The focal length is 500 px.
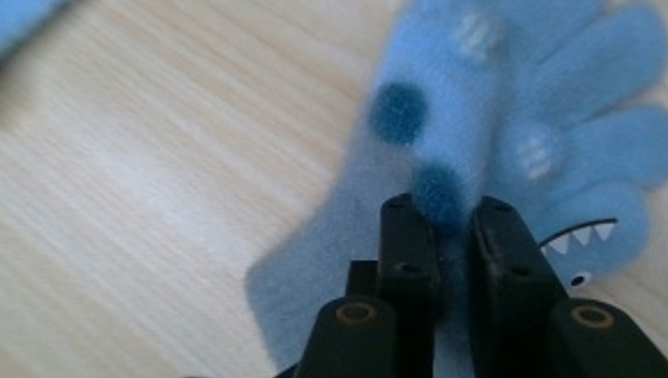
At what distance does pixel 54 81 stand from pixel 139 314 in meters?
0.070

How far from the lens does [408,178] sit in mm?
91

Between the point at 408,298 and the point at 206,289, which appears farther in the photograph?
the point at 206,289

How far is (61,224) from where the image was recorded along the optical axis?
150mm

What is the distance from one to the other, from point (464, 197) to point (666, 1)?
83 millimetres

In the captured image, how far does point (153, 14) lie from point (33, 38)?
0.037 metres

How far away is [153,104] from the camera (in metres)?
0.145

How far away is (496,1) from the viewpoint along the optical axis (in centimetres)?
8.9

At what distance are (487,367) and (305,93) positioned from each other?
89mm

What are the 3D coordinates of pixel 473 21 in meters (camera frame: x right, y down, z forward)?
(0.025, -0.029, 0.086)

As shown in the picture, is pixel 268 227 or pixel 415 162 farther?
pixel 268 227

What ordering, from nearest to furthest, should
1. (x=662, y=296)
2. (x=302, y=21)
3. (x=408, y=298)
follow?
(x=408, y=298), (x=662, y=296), (x=302, y=21)

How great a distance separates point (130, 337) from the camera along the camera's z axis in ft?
0.475

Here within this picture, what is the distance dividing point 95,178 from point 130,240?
0.020 meters

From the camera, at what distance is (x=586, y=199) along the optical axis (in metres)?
0.089

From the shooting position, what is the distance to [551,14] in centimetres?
8.9

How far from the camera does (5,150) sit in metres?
0.154

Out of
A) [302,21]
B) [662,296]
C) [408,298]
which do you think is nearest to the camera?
[408,298]

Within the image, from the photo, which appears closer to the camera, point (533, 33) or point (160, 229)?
point (533, 33)

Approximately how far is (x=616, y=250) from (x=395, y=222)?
4.9 cm

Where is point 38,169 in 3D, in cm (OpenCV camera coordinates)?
(-8.3, -0.5, 15.2)

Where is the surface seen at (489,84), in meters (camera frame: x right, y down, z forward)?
(0.027, -0.018, 0.085)

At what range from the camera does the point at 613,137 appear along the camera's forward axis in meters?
0.089
